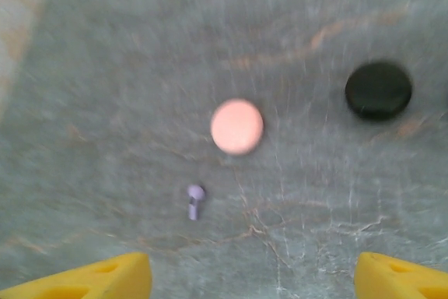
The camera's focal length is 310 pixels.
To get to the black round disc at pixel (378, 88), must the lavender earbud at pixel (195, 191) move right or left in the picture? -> right
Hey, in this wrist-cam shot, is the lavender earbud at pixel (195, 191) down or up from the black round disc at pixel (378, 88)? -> down
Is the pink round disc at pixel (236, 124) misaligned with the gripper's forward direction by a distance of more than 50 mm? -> no
